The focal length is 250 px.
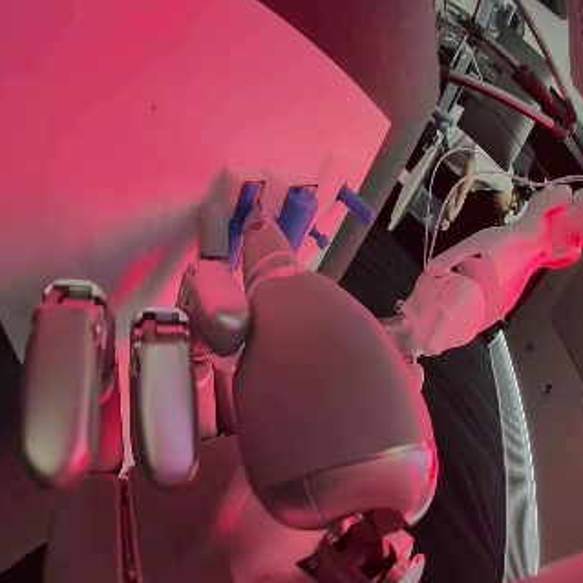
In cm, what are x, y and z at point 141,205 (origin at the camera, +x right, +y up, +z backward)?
(-5.9, 2.8, -8.3)

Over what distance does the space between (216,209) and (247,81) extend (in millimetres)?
51

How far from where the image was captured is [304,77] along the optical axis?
0.384 ft

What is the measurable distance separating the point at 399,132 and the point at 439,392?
5.384ft

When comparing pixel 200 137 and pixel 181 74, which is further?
pixel 200 137

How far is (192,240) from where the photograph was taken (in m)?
0.121

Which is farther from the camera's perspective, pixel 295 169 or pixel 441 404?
pixel 441 404

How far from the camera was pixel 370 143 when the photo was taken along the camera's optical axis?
26.5 cm

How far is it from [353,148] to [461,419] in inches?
75.28

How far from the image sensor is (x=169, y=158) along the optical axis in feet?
0.269

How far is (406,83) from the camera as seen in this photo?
10.59 inches

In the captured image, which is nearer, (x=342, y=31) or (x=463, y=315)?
(x=342, y=31)

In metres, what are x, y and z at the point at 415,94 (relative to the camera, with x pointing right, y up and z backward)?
(0.212, 0.253, -0.332)

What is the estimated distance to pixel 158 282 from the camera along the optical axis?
11.6 centimetres

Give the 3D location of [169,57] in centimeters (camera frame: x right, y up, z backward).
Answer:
(-3.7, 6.1, -5.9)

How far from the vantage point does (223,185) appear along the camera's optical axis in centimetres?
11.6

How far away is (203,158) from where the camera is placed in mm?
97

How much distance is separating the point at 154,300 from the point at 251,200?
0.069 m

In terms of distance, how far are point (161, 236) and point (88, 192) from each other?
1.65 inches

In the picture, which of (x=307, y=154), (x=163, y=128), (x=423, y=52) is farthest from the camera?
(x=423, y=52)

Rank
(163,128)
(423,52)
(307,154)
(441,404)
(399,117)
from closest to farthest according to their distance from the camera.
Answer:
(163,128), (307,154), (423,52), (399,117), (441,404)

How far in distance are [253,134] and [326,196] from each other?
0.133 metres

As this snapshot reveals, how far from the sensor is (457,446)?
1380 millimetres
